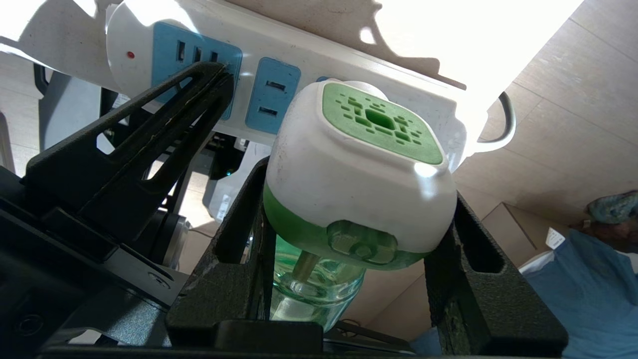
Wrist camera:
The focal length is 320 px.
Q: How far away does the power strip near [279, 75] sit from the point where this was shot (millimeters)? No need to be exact. Reply in plain English. It may not be in the frame, in which case answer 'absent'.
A: From where the picture was taken, the power strip near [279, 75] is about 149 millimetres away.
Q: Is distance camera to the spot at [541, 79] smaller than 2000 millimetres? (Y/N)
A: Y
